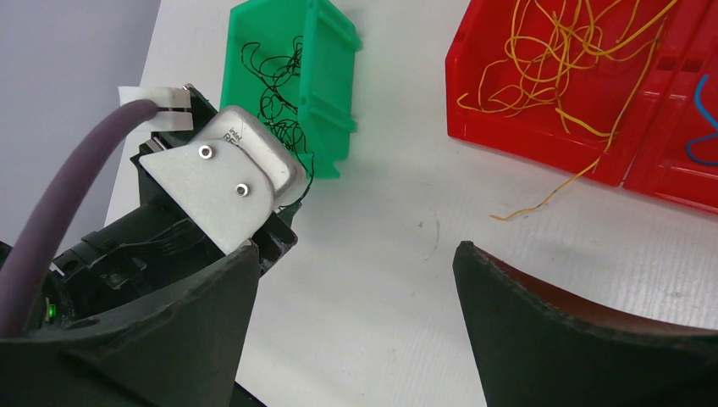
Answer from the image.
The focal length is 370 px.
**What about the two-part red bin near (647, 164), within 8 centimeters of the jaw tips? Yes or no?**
no

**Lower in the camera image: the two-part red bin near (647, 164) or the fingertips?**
the fingertips

